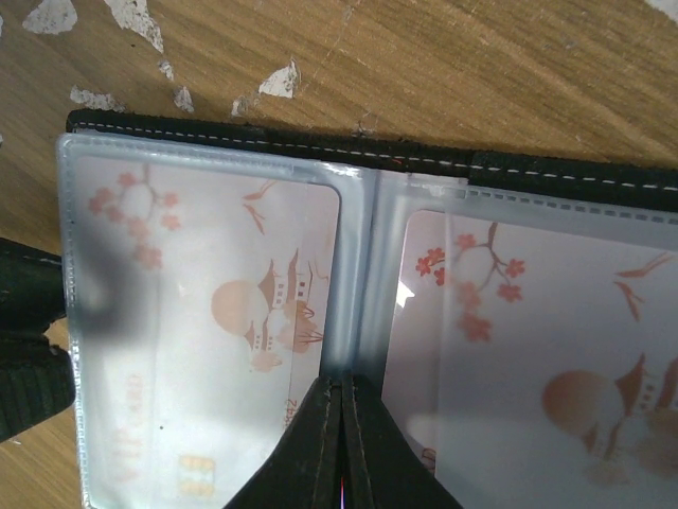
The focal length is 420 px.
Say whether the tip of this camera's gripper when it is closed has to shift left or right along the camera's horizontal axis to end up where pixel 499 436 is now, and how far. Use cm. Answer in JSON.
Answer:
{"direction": "right", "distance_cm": 3.0}

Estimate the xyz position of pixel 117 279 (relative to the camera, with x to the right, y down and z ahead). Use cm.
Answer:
(-4.9, 0.5, 9.0)

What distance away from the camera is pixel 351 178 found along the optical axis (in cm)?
8.1

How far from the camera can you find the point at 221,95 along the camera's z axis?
3.64 inches

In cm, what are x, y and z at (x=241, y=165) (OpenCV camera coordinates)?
(-2.0, -1.8, 8.2)

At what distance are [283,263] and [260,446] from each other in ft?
0.149

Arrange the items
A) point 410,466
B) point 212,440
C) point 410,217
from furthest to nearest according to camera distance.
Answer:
point 212,440 > point 410,217 > point 410,466

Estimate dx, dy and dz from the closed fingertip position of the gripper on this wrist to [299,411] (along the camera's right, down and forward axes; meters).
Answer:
(-0.008, -0.005, -0.021)

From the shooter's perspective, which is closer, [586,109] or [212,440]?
[586,109]

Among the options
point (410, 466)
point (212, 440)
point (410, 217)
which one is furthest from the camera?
point (212, 440)

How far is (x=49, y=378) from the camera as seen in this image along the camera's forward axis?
0.073 metres

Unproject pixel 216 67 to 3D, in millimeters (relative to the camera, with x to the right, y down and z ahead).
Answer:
(-28, -42, 91)

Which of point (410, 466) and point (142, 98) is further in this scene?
point (142, 98)

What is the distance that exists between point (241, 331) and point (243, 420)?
0.074 feet

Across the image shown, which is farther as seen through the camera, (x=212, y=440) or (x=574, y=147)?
(x=212, y=440)

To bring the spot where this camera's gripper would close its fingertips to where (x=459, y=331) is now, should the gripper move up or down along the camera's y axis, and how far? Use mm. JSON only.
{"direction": "up", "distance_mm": 19}

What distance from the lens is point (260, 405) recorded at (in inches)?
3.71

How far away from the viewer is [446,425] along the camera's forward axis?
0.082 metres

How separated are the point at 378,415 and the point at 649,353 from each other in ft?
0.149

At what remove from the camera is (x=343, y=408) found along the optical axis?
77 mm

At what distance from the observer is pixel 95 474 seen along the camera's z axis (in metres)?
0.107

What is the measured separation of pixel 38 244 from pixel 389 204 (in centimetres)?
10.7

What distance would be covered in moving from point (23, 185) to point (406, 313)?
11.5 cm

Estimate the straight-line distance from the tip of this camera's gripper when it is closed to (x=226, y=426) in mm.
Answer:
28

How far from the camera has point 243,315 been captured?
0.292 ft

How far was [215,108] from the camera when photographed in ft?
0.307

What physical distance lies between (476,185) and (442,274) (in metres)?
0.017
